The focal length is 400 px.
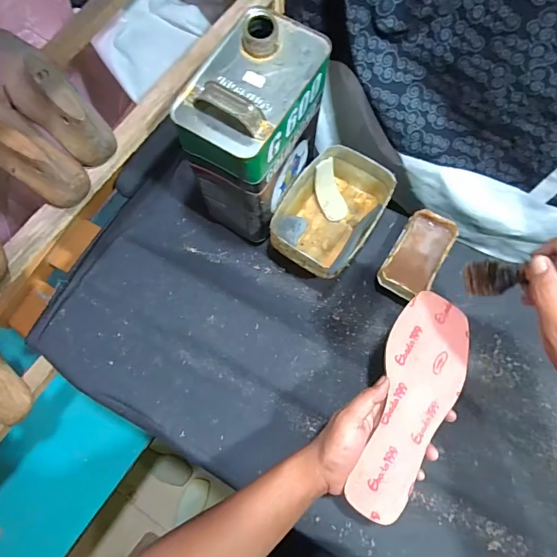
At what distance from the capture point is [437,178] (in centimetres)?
74.1

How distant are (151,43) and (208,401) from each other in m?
0.651

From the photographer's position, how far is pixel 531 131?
602mm

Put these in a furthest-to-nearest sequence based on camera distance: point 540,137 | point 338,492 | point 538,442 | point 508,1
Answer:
point 540,137
point 538,442
point 508,1
point 338,492

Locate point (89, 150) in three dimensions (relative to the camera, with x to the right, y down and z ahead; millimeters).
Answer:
(-207, -140, 431)

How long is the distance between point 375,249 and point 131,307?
0.373 metres

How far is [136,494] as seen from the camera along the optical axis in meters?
1.282

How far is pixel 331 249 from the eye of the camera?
2.014 feet

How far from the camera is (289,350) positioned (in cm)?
56.4

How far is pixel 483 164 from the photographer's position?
2.302 feet

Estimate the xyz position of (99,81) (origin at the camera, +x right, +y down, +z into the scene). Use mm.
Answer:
(-413, -453, 917)

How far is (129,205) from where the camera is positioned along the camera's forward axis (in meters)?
0.630

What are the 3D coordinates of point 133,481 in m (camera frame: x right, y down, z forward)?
(-0.484, 0.680, 1.299)

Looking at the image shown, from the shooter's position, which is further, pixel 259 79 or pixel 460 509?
pixel 460 509

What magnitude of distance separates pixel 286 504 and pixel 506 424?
12.79 inches

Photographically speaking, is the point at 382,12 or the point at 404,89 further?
the point at 404,89

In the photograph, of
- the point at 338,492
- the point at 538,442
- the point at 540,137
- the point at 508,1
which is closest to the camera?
the point at 338,492

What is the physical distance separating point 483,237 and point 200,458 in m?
0.698

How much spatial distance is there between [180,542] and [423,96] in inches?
27.09

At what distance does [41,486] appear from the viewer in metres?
0.777

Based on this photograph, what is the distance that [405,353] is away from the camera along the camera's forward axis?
44.8 cm

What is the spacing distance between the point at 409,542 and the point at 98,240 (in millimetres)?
600

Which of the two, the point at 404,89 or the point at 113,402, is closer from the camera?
the point at 113,402
